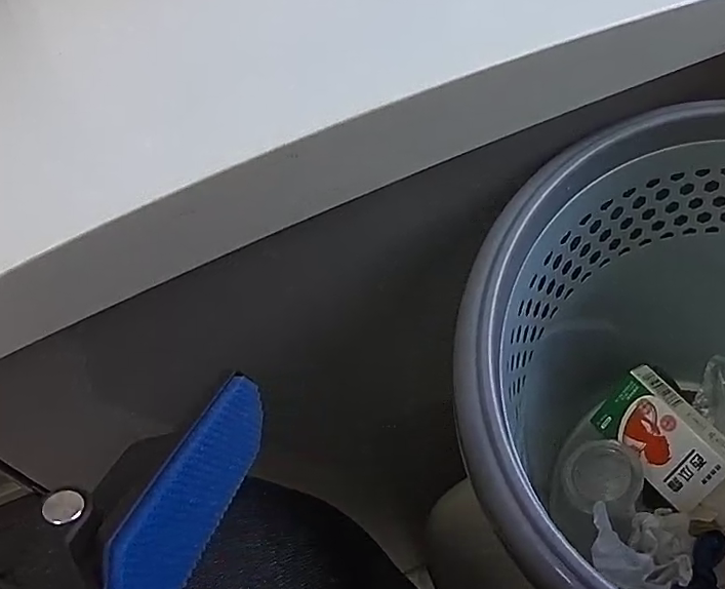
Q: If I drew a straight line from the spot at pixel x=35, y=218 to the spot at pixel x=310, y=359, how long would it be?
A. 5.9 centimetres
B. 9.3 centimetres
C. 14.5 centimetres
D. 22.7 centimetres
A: C. 14.5 centimetres
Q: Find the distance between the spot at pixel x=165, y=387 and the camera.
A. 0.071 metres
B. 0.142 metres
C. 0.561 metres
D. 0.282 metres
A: D. 0.282 metres
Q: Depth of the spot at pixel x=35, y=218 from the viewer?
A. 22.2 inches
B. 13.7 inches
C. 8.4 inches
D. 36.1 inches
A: C. 8.4 inches
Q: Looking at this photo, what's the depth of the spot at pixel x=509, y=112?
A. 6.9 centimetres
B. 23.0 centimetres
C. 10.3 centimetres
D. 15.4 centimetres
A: B. 23.0 centimetres
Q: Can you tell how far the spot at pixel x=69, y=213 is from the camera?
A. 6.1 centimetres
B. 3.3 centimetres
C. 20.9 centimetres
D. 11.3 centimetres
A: C. 20.9 centimetres
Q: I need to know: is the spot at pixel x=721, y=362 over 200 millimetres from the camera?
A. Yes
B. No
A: A. Yes
